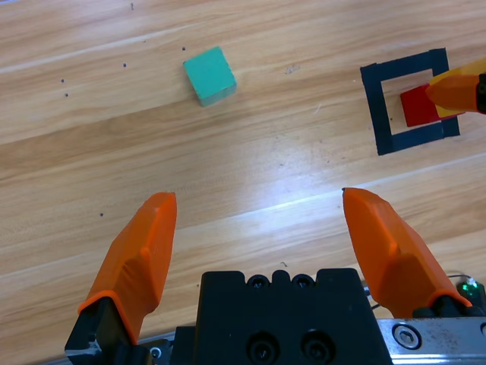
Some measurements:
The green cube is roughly 4.2 cm across.
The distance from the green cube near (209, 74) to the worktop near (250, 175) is 11.6 cm.
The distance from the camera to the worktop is 34.1 cm.
